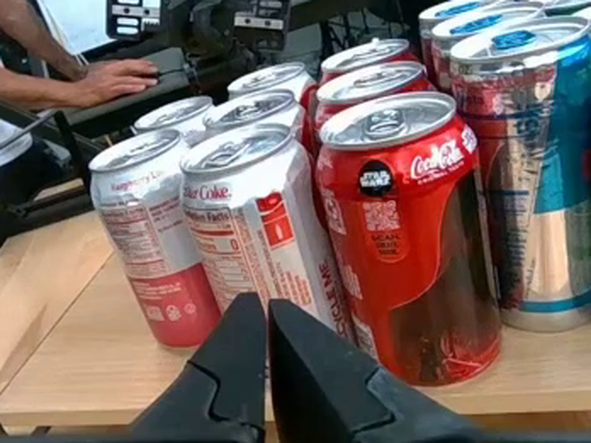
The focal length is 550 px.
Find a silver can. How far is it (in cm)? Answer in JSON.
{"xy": [250, 206], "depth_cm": 23.1}
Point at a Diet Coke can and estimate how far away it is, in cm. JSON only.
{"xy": [136, 180], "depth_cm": 28.6}
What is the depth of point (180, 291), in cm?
31.0
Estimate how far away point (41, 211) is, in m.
0.80
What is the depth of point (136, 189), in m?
0.28
